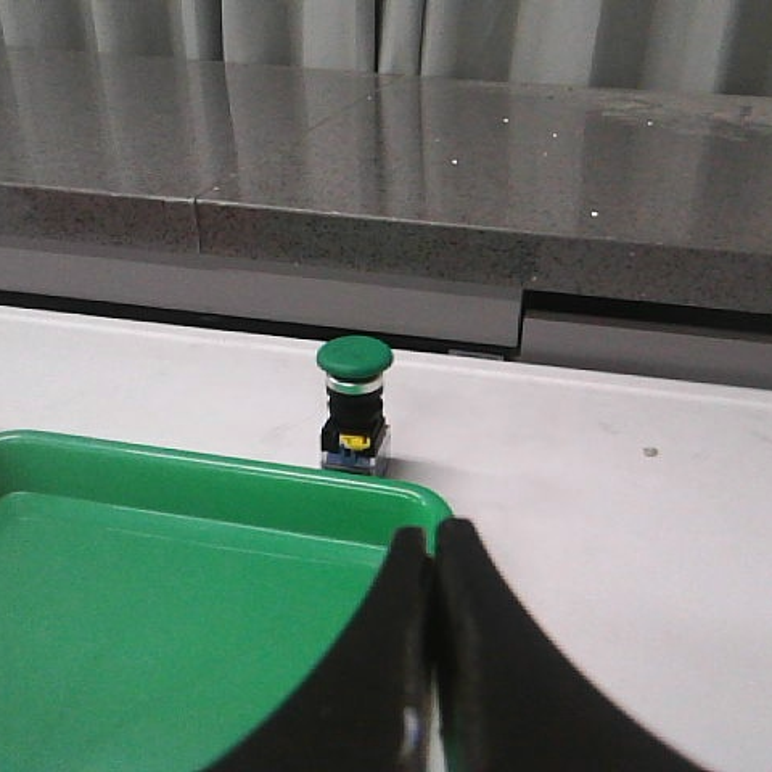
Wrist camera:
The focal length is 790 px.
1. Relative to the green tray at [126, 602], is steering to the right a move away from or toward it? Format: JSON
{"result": "away from"}
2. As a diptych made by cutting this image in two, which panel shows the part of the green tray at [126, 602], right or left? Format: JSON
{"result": "left"}
